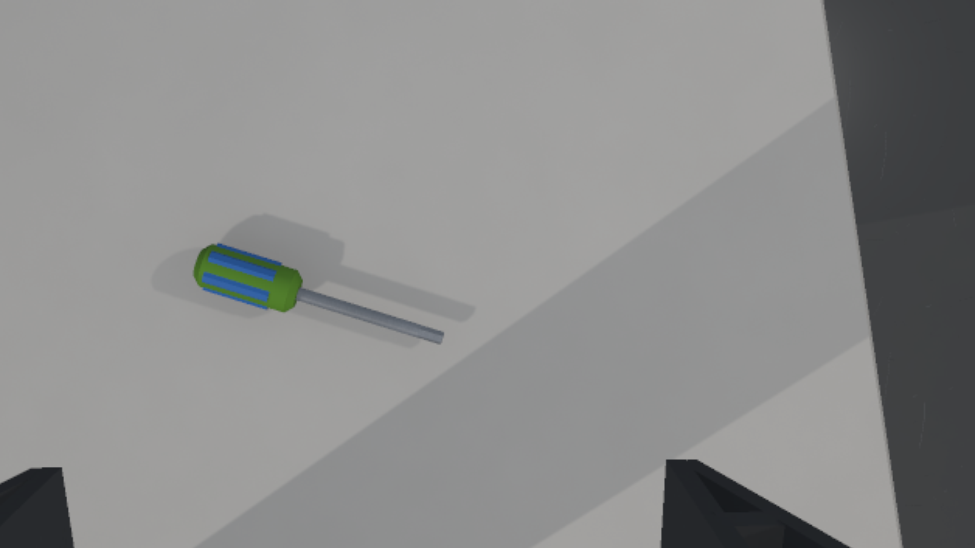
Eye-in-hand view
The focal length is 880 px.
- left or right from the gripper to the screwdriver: left
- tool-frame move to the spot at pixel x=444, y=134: right by 1.4 centimetres, up by 0.5 centimetres, forward by 25.6 centimetres
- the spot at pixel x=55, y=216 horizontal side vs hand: left
